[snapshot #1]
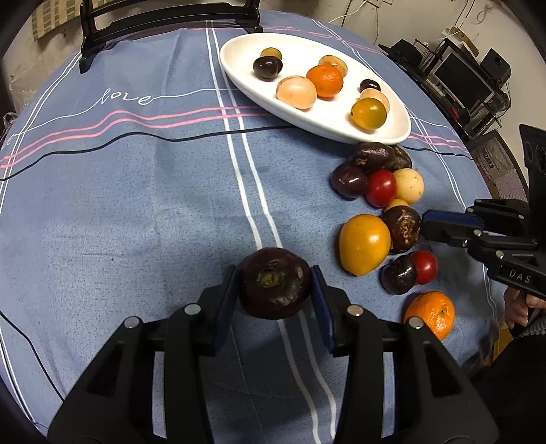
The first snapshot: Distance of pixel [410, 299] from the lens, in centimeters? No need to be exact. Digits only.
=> 14
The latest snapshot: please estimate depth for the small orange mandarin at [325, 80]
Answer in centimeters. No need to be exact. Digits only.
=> 19
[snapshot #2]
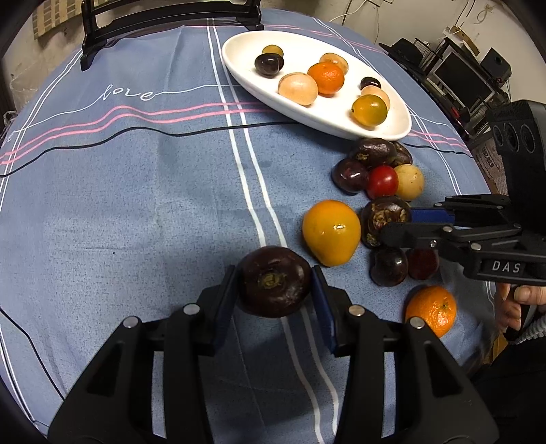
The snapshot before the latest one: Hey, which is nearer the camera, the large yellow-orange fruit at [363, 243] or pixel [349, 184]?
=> large yellow-orange fruit at [363, 243]
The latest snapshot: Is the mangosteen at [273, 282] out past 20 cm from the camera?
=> Nope.
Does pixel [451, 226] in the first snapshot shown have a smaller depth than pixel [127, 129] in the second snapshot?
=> Yep.
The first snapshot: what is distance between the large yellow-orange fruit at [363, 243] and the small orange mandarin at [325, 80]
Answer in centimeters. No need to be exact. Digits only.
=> 18
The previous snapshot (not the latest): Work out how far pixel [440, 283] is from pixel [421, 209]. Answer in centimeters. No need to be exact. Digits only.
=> 8
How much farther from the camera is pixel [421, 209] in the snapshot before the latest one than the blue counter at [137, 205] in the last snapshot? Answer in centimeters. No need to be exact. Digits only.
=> 7
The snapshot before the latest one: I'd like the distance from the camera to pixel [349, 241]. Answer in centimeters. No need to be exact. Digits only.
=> 13
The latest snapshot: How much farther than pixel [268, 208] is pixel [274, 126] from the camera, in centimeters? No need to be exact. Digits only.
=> 3
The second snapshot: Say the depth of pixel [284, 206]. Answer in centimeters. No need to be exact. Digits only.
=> 15
